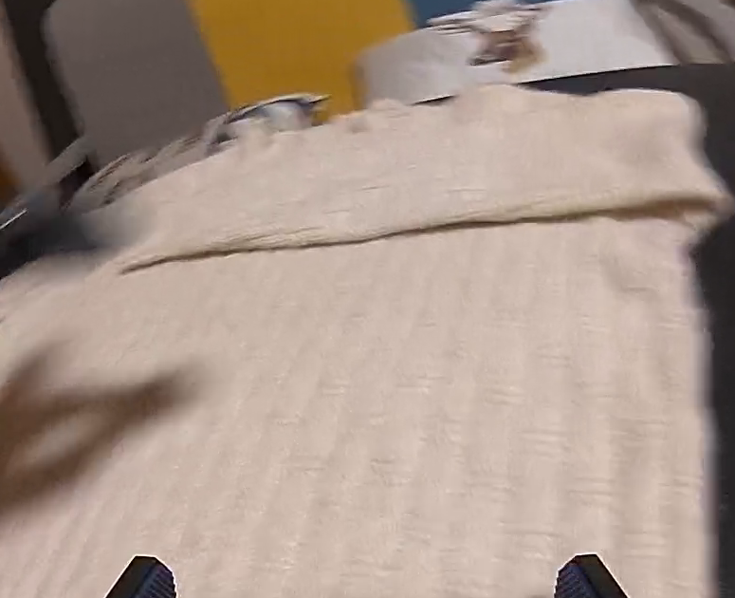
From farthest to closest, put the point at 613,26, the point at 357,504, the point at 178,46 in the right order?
the point at 178,46 → the point at 613,26 → the point at 357,504

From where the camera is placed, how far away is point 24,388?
32.5cm

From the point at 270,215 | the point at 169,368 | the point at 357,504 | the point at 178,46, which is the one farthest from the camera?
the point at 178,46

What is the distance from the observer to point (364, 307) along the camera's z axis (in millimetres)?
270

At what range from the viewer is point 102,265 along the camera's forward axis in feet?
1.363

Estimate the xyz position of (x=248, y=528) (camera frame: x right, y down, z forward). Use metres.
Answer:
(-0.042, 0.080, 0.192)

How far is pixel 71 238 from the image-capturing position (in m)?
0.174

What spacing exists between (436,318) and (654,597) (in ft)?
0.477

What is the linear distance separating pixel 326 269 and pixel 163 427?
0.380ft

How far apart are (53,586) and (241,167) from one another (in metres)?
0.348

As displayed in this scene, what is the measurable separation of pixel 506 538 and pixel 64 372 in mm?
278

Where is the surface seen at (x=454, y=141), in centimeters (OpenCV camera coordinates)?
(5.6, -10.3, 36.6)

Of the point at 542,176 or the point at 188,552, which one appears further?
the point at 542,176

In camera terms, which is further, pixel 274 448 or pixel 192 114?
pixel 192 114

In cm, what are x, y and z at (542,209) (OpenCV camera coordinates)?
(8.5, -4.6, 27.5)

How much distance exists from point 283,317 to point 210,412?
62mm

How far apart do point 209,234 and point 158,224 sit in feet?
0.268

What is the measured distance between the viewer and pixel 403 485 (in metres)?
0.187

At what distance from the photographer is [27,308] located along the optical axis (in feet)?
1.357

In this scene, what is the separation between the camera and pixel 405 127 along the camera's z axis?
412 millimetres

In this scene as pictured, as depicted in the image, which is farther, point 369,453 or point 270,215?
point 270,215

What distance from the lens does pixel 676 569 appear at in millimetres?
134

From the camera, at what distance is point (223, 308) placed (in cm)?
30.9
